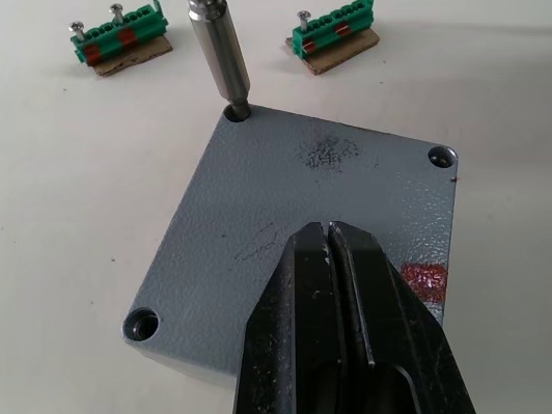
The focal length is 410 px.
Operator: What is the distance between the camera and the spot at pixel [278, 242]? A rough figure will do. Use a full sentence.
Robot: Relative to the camera, the spot at pixel [278, 242] sits at a depth of 10 cm.
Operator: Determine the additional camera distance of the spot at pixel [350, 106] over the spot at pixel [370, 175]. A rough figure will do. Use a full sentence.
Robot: The distance from the camera to the spot at pixel [350, 106] exceeds that to the spot at pixel [370, 175] by 8 cm.
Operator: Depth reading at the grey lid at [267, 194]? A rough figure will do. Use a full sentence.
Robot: In camera coordinates, the grey lid at [267, 194] has a depth of 11 cm.
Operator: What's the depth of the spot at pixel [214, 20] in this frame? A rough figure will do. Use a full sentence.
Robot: Judging by eye, the spot at pixel [214, 20] is 10 cm from the camera.
